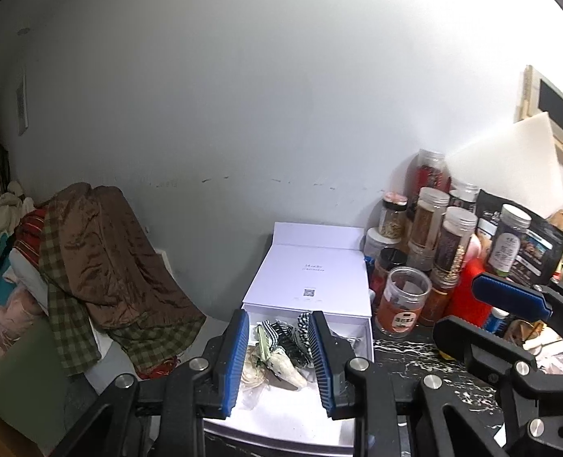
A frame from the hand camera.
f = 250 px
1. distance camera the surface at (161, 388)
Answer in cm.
About 6.3 cm.
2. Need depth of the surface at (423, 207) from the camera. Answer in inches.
About 15.8 in.
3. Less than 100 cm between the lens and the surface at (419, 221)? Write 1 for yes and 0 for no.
1
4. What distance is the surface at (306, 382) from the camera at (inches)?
About 12.2 in.
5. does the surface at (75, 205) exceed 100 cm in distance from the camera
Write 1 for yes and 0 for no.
0
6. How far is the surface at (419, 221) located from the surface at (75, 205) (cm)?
About 85.7 cm.
